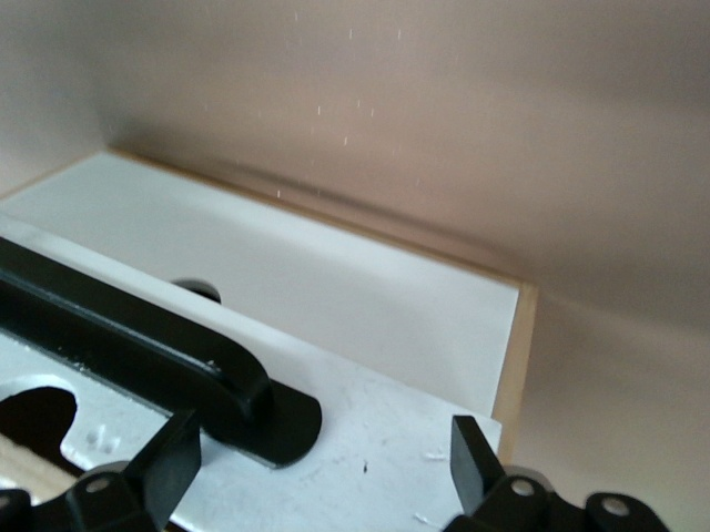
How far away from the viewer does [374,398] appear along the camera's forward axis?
17.2 centimetres

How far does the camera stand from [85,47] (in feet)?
0.925

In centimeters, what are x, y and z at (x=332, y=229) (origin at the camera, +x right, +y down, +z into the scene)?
(-1.6, -2.4, 27.4)

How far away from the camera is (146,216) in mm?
265

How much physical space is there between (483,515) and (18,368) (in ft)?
0.587

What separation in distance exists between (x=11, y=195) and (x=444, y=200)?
26.7cm

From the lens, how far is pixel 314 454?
15.3 cm

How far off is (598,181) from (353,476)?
0.579 ft

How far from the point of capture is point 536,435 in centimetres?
34.2

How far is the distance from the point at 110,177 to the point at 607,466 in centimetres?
42.5

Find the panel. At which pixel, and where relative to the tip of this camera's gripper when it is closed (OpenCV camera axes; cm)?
[377, 421], offset (1.8, 0.0, 0.1)

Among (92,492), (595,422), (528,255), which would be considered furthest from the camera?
(595,422)

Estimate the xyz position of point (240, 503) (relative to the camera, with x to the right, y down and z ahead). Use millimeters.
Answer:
(-39, 78, 141)

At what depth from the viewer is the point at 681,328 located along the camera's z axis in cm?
23.9

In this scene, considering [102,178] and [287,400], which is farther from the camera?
[102,178]

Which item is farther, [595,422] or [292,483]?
[595,422]

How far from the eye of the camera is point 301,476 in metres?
0.148

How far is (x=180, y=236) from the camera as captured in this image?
25.6 centimetres
